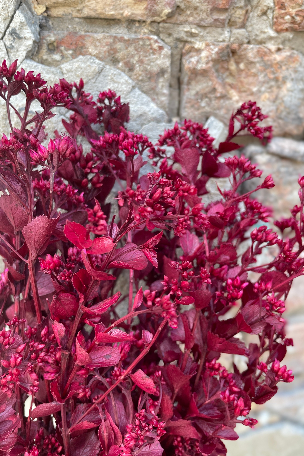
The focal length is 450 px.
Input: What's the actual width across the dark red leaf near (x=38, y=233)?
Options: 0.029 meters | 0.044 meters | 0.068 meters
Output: 0.029 meters
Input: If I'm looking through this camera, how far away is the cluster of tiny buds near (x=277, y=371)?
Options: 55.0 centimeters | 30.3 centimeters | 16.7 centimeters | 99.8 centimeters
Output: 55.0 centimeters
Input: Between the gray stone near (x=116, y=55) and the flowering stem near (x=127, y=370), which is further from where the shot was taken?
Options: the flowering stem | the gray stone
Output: the gray stone
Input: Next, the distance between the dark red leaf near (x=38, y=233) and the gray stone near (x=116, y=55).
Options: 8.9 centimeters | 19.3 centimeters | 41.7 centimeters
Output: 41.7 centimeters
